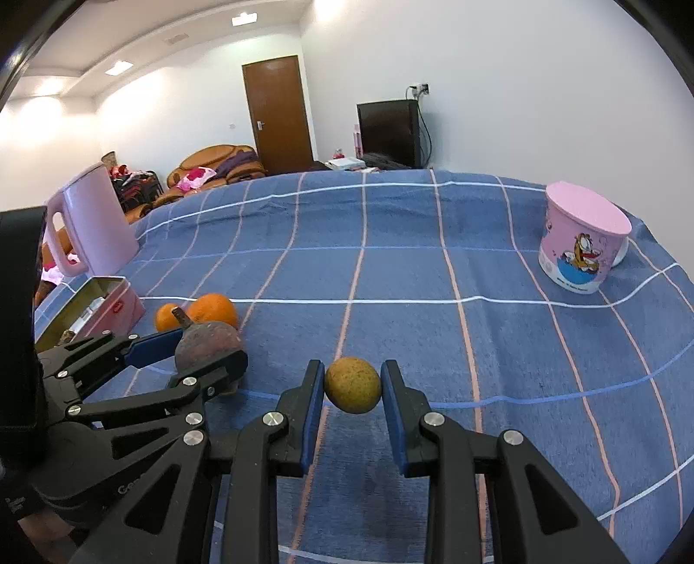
Would the small round fruit @ (352, 384) be farther from the viewpoint than the tablecloth @ (390, 269)? (Y/N)
=> N.
Along the viewing direction, how far away is the spot at (406, 332) in inches?
=> 7.4
Need depth of the spot at (486, 457) from the camera. (in inches)
=> 2.4
Which is nearest the camera out of the spot at (315, 270) and the spot at (165, 427)?
=> spot at (165, 427)
Is the spot at (274, 84) further away from the camera than the spot at (281, 424)? (Y/N)
=> Y.
dist the tablecloth @ (390, 269) to the small round fruit @ (352, 384) in inches?
=> 6.4
